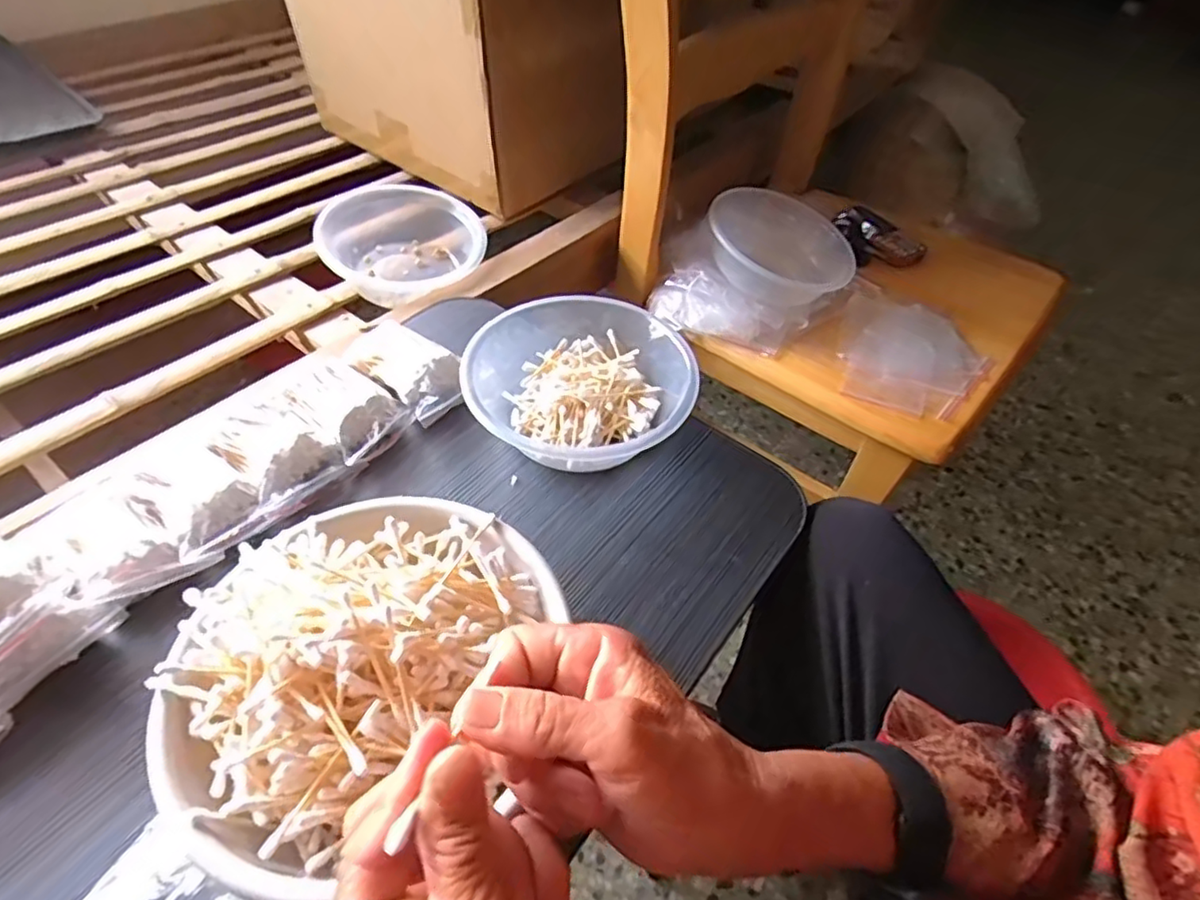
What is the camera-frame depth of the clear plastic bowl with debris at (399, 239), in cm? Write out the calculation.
Edge pixels: (313, 244), (487, 244)
Actual size parallel to the image plane: about 18.9 cm
Apparent size = 487 - 313 = 174 px
Focal length: about 620 px
Depth = focal length * actual size / apparent size = 620 * 18.9 / 174 = 67.3 cm
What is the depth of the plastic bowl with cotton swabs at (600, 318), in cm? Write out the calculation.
Edge pixels: (459, 380), (701, 381)
Actual size parallel to the image plane: about 18.8 cm
Apparent size = sqrt((701 - 459)^2 + (381 - 380)^2) = 242 px
Depth = focal length * actual size / apparent size = 620 * 18.8 / 242 = 48.2 cm
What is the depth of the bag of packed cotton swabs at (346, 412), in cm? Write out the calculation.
Edge pixels: (301, 360), (386, 445)
Actual size parallel to the image plane: about 9.3 cm
Apparent size = sqrt((386 - 301)^2 + (445 - 360)^2) = 120 px
Depth = focal length * actual size / apparent size = 620 * 9.3 / 120 = 48.0 cm
